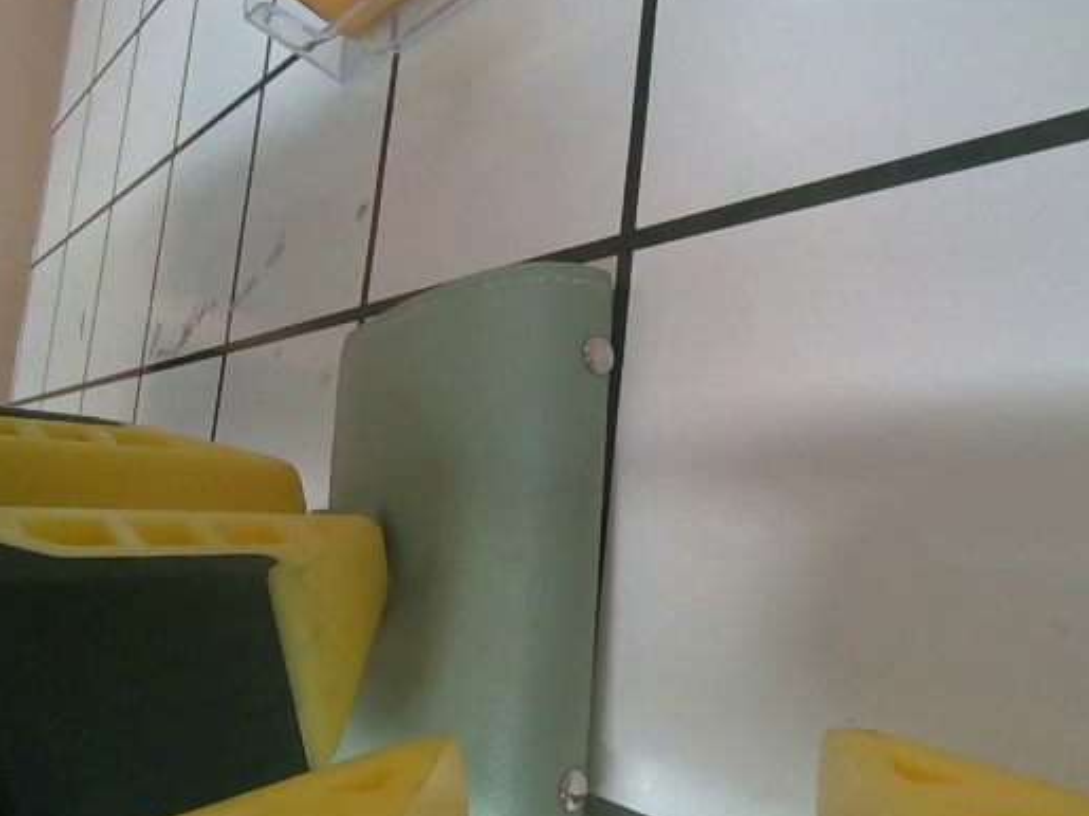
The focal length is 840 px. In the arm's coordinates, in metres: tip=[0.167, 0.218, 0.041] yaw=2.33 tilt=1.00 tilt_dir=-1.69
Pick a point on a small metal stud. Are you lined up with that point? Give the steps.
Small metal stud: pixel (597, 354)
Spot straight below the gripper: (804, 753)
Error right in the image ≈ -0.032 m
Error up in the image ≈ 0.066 m
Image right, in the arm's axes = (cos(yaw), sin(yaw)) = (cos(2.33), sin(2.33)) = (-0.688, 0.725)
Image up, in the arm's axes = (-sin(yaw), cos(yaw)) = (-0.725, -0.688)
Move = error right × image right + error up × image up = -0.032 × (-0.688, 0.725) + 0.066 × (-0.725, -0.688) = (-0.026, -0.069) m
Goal = tip + move = (0.167, 0.218) + (-0.026, -0.069) = (0.141, 0.149) m
Distance to move = √((-0.026)² + (-0.069)²) = 0.074 m
Lined up (within 0.02 m)? 0.074 ≥ 0.02, so no
